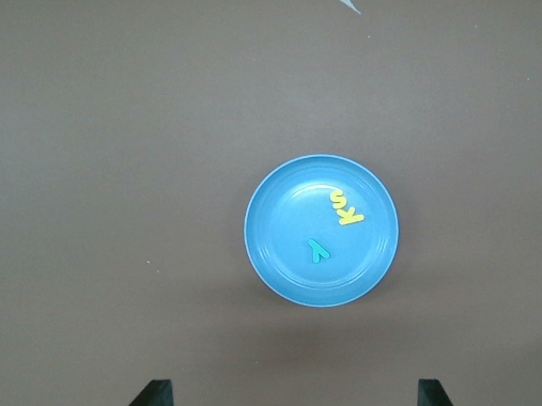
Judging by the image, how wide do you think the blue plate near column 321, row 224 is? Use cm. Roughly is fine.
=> Approximately 20 centimetres
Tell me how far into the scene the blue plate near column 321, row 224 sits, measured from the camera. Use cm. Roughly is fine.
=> Approximately 54 centimetres
